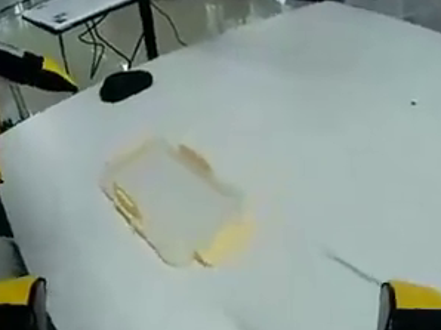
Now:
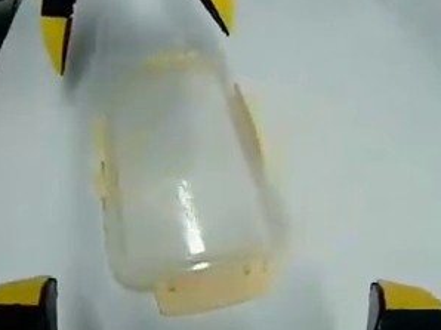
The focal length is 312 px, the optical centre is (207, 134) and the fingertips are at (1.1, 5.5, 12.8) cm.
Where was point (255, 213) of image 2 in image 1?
[218, 197]
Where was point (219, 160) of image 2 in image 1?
[184, 183]
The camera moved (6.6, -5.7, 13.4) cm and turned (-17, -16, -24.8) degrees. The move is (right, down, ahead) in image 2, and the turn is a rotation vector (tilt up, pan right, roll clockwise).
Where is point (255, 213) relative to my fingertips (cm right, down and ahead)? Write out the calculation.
In image 1: (218, 197)
Lens distortion: small
Without the rotation = (218, 197) rotated by (17, 16, 24.8) degrees = (297, 124)
Parallax in y = 124 - 213 = -89 px
Pixels from centre = 124 - 134 = -10 px
Depth = (focal length * move down - pixels from centre * move ahead) / parallax = (312 * (-5.7) - (-10) * 13.4) / (-89) = (-1778.4 - (-134)) / (-89) = -1644.4 / (-89) = 18.5 cm
Right of the camera ≈ 2.9 cm
Down from the camera ≈ 4.9 cm
From the fingertips = (right, down, depth) - fingertips = (2.9, 4.9, 18.5) - (1.1, 5.5, 12.8) = (1.8, -0.6, 5.7) cm
Between the fingers? no
